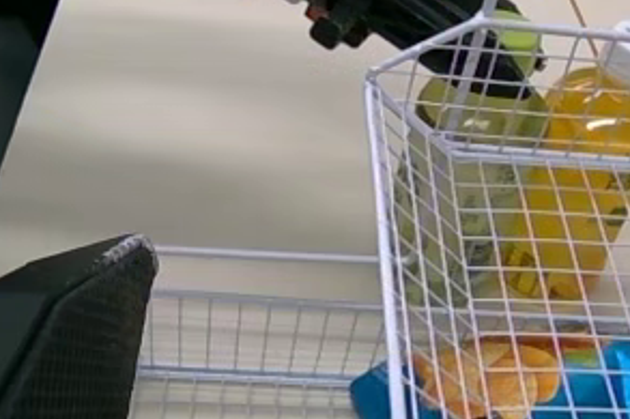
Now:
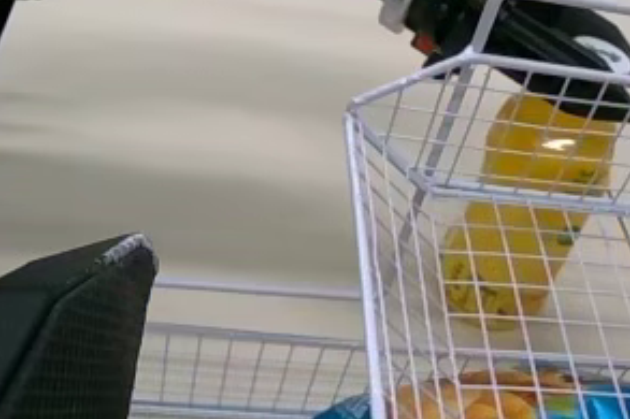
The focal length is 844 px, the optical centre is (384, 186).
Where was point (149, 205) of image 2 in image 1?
[191, 184]
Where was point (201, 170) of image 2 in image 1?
[240, 150]
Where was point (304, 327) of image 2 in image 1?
[342, 296]
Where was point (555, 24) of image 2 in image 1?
moved
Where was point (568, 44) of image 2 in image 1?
moved
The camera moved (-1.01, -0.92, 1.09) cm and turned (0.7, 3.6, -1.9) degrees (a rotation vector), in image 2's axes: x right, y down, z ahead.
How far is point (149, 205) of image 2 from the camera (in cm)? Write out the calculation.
Same point in image 1: (191, 184)
Lens distortion: small
Corrected for the turn = (191, 184) rotated by (-0.7, -3.6, 1.9) degrees = (134, 187)
Parallax in y = 187 − 205 = -18 px
Pixels from centre = 187 − 186 = 1 px
Depth = (focal length × move down − pixels from centre × move ahead) ÷ parallax = (844 × (-0.92) − 1 × 1.09) ÷ (-18) = (-776.48 − 1.09) ÷ (-18) = -777.57 ÷ (-18) = 43.2 cm
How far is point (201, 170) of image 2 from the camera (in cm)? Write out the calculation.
Same point in image 1: (240, 150)
Lens distortion: small
Corrected for the turn = (240, 150) rotated by (-0.7, -3.6, 1.9) degrees = (186, 154)
Parallax in y = 154 − 170 = -16 px
Pixels from centre = 154 − 186 = -32 px
Depth = (focal length × move down − pixels from centre × move ahead) ÷ parallax = (844 × (-0.92) − (-32) × 1.09) ÷ (-16) = (-776.48 − (-34.88)) ÷ (-16) = -741.6 ÷ (-16) = 46.4 cm
